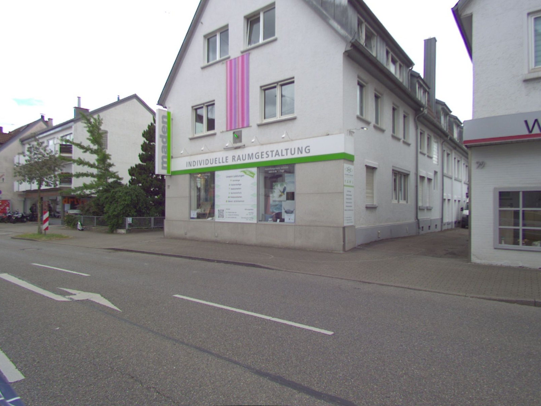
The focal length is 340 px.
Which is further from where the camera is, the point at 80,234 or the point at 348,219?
the point at 80,234

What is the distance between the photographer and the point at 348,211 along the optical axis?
11313mm

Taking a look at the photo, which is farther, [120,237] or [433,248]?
[120,237]

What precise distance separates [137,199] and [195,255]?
10859 millimetres

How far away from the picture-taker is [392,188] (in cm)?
1521

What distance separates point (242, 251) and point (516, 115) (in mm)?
8449

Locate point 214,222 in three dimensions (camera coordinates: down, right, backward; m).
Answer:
(0.82, -2.50, -14.78)

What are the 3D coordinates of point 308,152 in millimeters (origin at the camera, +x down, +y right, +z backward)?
(-1728, 1308, -11897)

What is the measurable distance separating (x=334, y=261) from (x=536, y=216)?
666 centimetres

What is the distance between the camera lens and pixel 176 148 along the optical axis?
16.5 metres

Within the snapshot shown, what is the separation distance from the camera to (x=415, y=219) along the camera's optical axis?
18.2m

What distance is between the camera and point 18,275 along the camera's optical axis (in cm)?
752

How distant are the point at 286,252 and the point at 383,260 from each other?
3195 millimetres

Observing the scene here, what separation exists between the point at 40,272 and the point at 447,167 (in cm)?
2673

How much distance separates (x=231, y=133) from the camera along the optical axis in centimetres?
1425

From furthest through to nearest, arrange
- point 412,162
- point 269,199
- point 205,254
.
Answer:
point 412,162, point 269,199, point 205,254

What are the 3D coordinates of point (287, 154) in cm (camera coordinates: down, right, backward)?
(-174, 62, -1240)

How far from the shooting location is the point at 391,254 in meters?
10.5

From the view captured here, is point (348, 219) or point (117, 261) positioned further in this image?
point (348, 219)

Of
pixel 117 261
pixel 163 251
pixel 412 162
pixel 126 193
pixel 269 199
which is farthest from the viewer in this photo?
pixel 126 193

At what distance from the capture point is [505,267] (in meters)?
8.37

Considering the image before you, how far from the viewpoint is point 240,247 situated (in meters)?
12.8

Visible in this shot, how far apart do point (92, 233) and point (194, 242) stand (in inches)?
374
